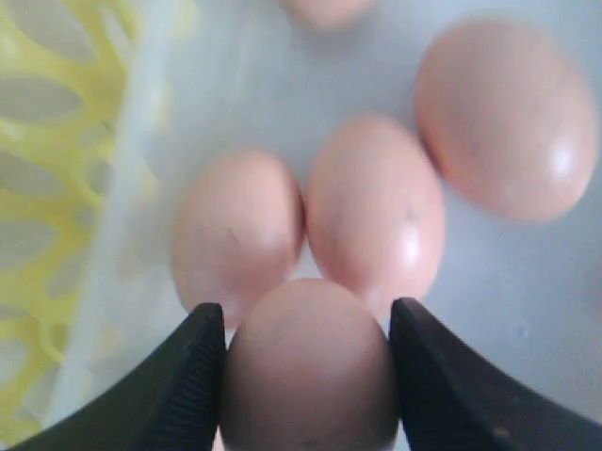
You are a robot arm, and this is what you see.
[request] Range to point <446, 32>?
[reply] 133 millimeters
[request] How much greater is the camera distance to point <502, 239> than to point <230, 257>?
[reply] 33 millimeters
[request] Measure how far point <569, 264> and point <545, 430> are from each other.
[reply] 122 millimeters
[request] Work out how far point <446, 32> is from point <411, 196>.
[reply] 51 millimeters
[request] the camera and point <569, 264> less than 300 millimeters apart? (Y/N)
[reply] Y
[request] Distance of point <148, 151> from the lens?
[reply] 174 millimeters
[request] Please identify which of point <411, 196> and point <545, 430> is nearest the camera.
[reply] point <545, 430>
